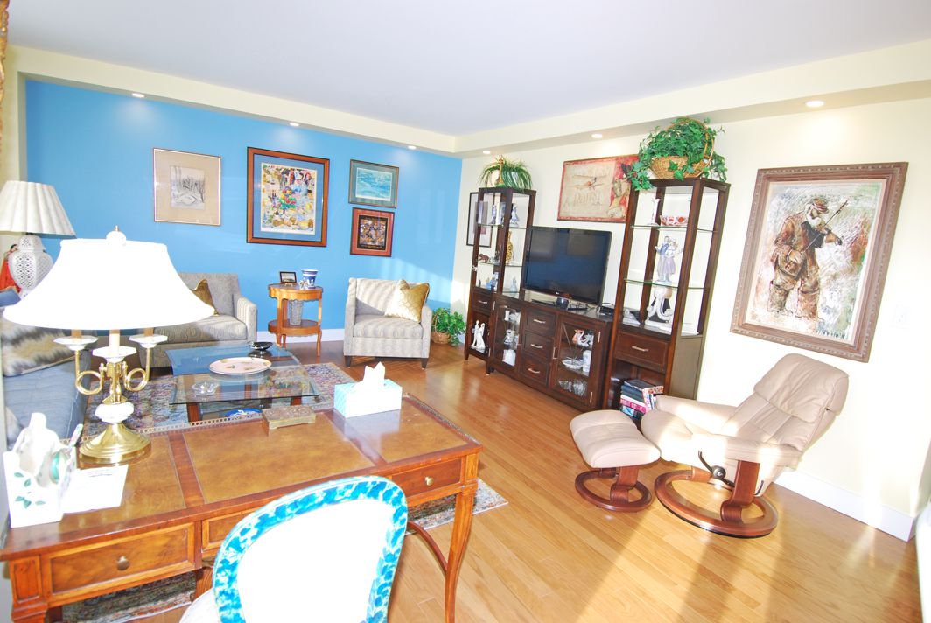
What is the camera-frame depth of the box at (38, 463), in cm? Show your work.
Edge pixels: (42, 413), (13, 527)
Real span across the line of sight ≈ 26.7 cm
Span in the image = √((42 - 13)² + (527 - 413)²) = 118 px
Focal length ≈ 470 px
Depth = focal length · real span / span in the image = 470 · 26.7 / 118 = 106.3 cm
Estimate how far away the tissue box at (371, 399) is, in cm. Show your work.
Edge pixels: (333, 401), (401, 395)
Real span across the line of sight ≈ 26.0 cm
Span in the image = √((401 - 333)² + (401 - 395)²) = 68 px
Depth = focal length · real span / span in the image = 470 · 26.0 / 68 = 179.7 cm
